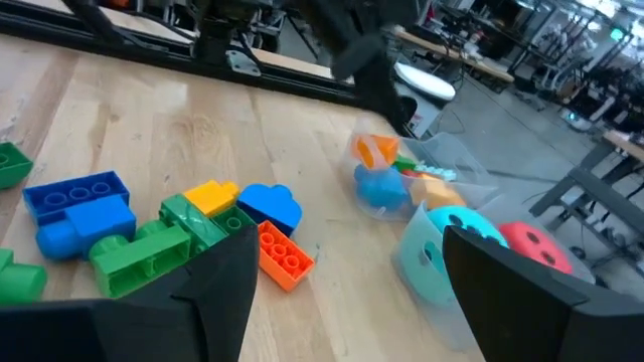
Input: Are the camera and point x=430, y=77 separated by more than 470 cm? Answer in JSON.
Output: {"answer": false}
